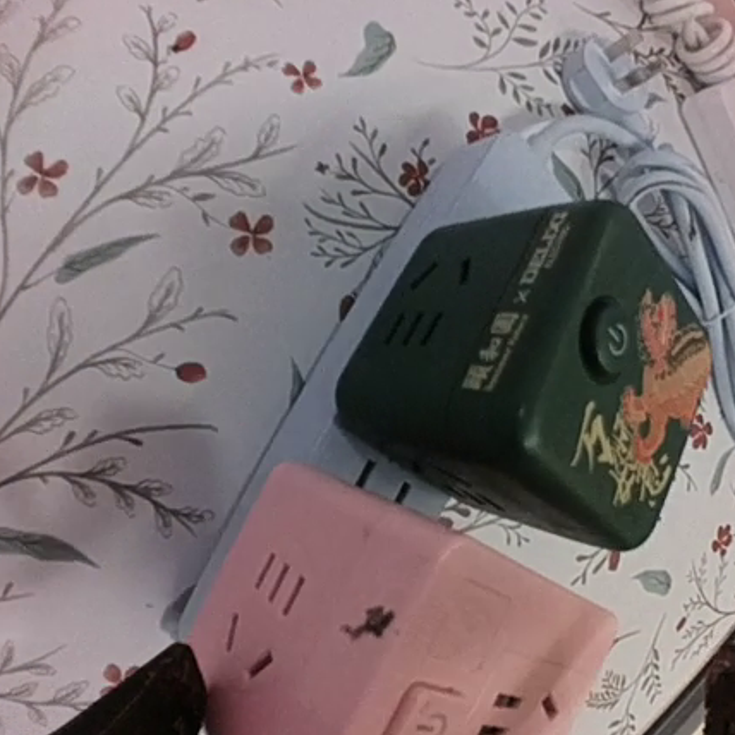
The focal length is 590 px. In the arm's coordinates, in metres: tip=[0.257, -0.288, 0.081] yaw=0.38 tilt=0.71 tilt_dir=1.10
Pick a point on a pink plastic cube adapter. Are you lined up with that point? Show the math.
Pink plastic cube adapter: at (387, 662)
Where the gripper would land if lowered straight down: (455, 689)
Error right in the image ≈ -0.018 m
Error up in the image ≈ 0.015 m
Image right, in the arm's axes = (cos(yaw), sin(yaw)) = (cos(0.38), sin(0.38)) = (0.929, 0.371)
Image up, in the arm's axes = (-sin(yaw), cos(yaw)) = (-0.371, 0.929)
Move = error right · image right + error up · image up = -0.018 · (0.929, 0.371) + 0.015 · (-0.371, 0.929) = (-0.022, 0.007) m
Goal = tip + move = (0.257, -0.288) + (-0.022, 0.007) = (0.235, -0.281) m
Distance to move = √((-0.022)² + 0.007²) = 0.023 m
Lined up (within 0.02 m)? 0.023 ≥ 0.02, so no
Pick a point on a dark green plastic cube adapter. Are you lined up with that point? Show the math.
Dark green plastic cube adapter: at (529, 368)
Where the gripper would land if lowered straight down: (455, 689)
Error right in the image ≈ 0.008 m
Error up in the image ≈ 0.055 m
Image right, in the arm's axes = (cos(yaw), sin(yaw)) = (cos(0.38), sin(0.38)) = (0.929, 0.371)
Image up, in the arm's axes = (-sin(yaw), cos(yaw)) = (-0.371, 0.929)
Move = error right · image right + error up · image up = 0.008 · (0.929, 0.371) + 0.055 · (-0.371, 0.929) = (-0.013, 0.054) m
Goal = tip + move = (0.257, -0.288) + (-0.013, 0.054) = (0.244, -0.234) m
Distance to move = √((-0.013)² + 0.054²) = 0.056 m
Lined up (within 0.02 m)? 0.056 ≥ 0.02, so no
